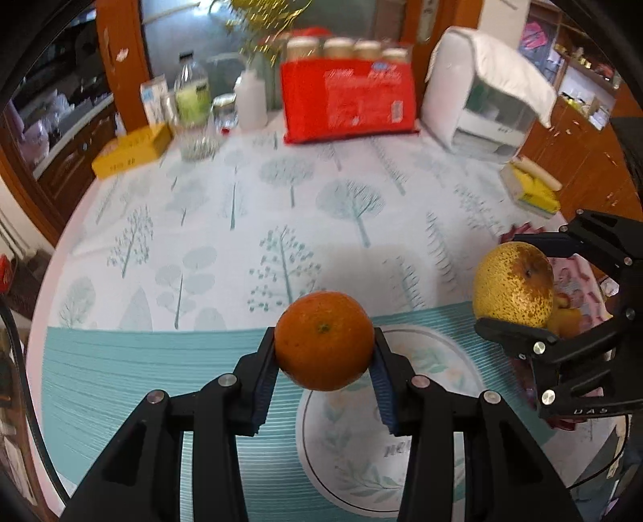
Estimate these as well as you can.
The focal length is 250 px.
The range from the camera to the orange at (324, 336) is 9.4cm.
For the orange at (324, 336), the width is 4.2cm.
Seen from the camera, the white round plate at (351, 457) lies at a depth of 17.6cm.
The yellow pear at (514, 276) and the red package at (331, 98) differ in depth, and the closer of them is the yellow pear.
